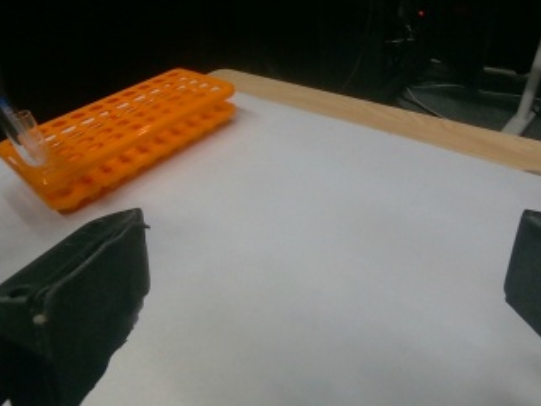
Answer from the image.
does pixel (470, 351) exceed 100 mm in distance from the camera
yes

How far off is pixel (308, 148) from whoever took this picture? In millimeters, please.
407

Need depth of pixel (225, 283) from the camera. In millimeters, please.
280

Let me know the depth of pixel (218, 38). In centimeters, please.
145.8

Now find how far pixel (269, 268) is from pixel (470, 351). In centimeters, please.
14.6

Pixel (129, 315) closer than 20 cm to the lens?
yes

